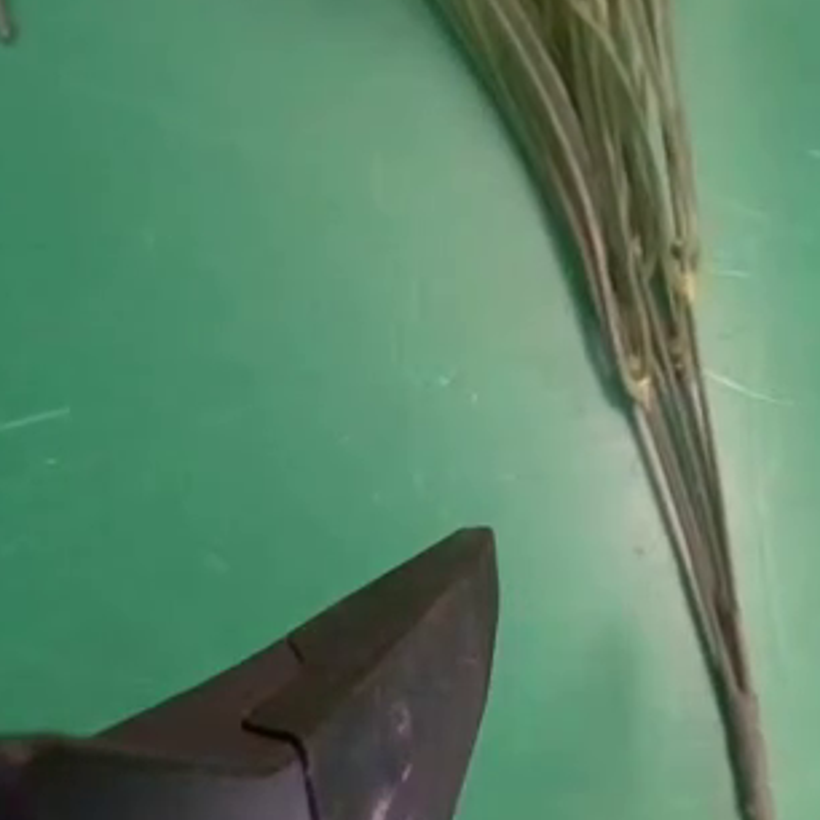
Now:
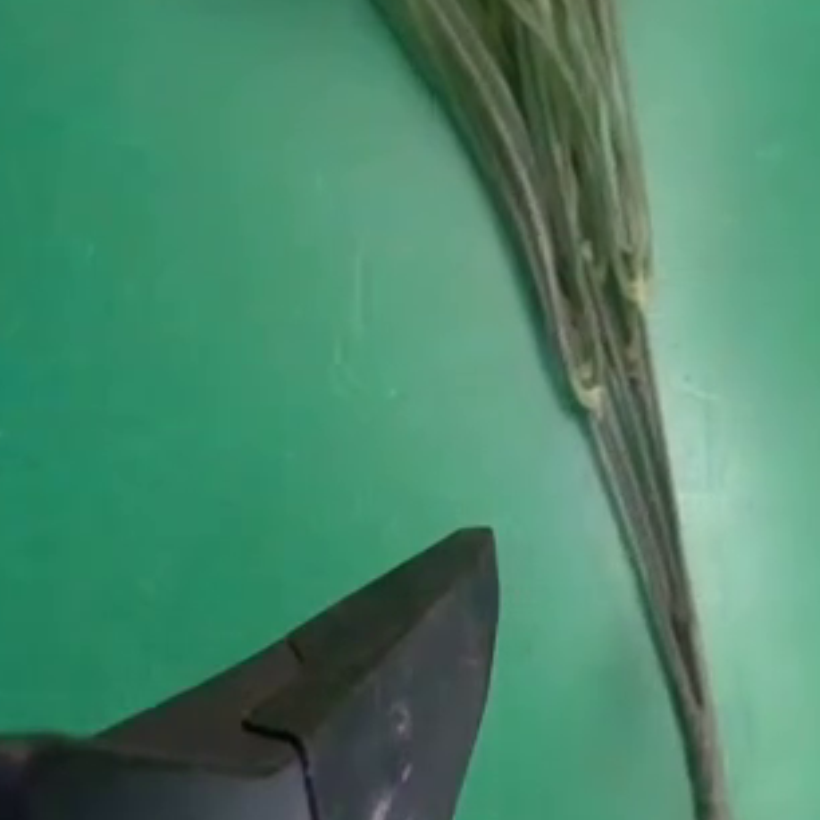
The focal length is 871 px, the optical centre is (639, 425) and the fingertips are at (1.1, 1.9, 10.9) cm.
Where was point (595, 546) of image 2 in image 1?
[638, 534]
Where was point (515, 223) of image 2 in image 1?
[568, 219]
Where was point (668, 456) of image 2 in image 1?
[714, 446]
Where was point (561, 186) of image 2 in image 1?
[613, 183]
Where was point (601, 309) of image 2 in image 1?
[649, 303]
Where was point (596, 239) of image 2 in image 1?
[645, 235]
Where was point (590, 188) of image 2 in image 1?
[641, 183]
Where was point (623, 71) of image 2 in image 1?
[674, 67]
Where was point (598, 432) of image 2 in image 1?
[645, 422]
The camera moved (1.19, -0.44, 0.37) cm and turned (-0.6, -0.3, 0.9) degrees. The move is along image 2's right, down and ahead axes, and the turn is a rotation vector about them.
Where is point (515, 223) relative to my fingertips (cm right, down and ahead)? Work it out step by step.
In image 1: (568, 219)
Lens distortion: small
Without the rotation = (568, 219) rotated by (0.6, 0.3, -0.9) degrees = (569, 211)
Shift in x = 569 - 515 = 54 px
Pixels from centre = 569 - 639 = -70 px
Depth = (focal length * move right - pixels from centre * move ahead) / shift = (871 * 1.19 - (-70) * 0.37) / 54 = (1036.49 - (-25.9)) / 54 = 1062.39 / 54 = 19.7 cm
Right of the camera = (x - centre x) * depth / focal length = (515 - 639) * 19.7 / 871 = -2.8 cm
Down from the camera = (y - centre y) * depth / focal length = (223 - 425) * 19.7 / 871 = -4.6 cm
From the fingertips = (right, down, depth) - fingertips = (-2.8, -4.6, 19.7) - (1.1, 1.9, 10.9) = (-3.9, -6.5, 8.8) cm
Is that point where the fingertips would close? no
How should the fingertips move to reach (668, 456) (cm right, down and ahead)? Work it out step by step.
In image 1: (714, 446)
Lens distortion: small
Without the rotation = (714, 446) rotated by (0.6, 0.3, -0.9) degrees = (719, 436)
Shift in x = 719 - 668 = 51 px
Pixels from centre = 719 - 639 = 80 px
Depth = (focal length * move right - pixels from centre * move ahead) / shift = (871 * 1.19 - 80 * 0.37) / 51 = (1036.49 - 29.6) / 51 = 1006.89 / 51 = 19.7 cm
Right of the camera = (x - centre x) * depth / focal length = (668 - 639) * 19.7 / 871 = 0.7 cm
Down from the camera = (y - centre y) * depth / focal length = (456 - 425) * 19.7 / 871 = 0.7 cm
From the fingertips = (right, down, depth) - fingertips = (0.7, 0.7, 19.7) - (1.1, 1.9, 10.9) = (-0.4, -1.2, 8.8) cm
Is that point where the fingertips would close? no
